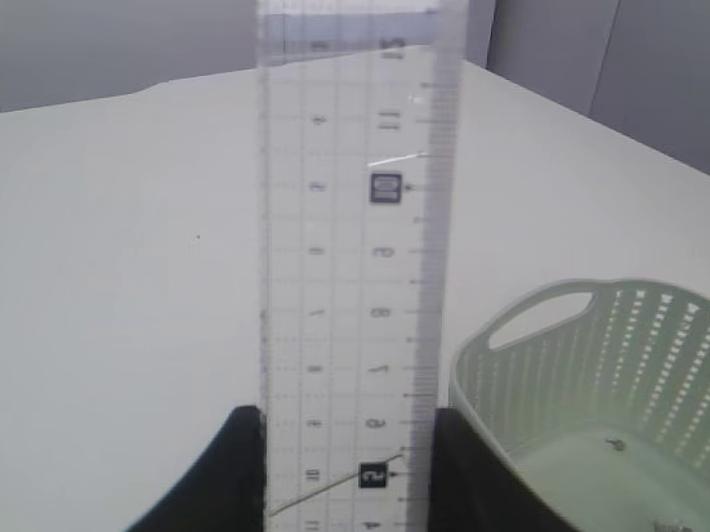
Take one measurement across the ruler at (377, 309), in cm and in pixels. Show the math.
Physical size ≈ 2.9 cm
Edge pixels: (263, 309), (441, 309)
Apparent size = 441 - 263 = 178 px
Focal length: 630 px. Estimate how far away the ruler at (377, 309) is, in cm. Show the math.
Depth = focal length * physical size / apparent size = 630 * 2.9 / 178 = 10.3 cm
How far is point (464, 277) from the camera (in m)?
0.471
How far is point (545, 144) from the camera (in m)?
0.662
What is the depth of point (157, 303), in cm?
43.5
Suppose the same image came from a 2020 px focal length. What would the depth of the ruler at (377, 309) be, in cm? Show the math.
Depth = focal length * physical size / apparent size = 2020 * 2.9 / 178 = 32.9 cm
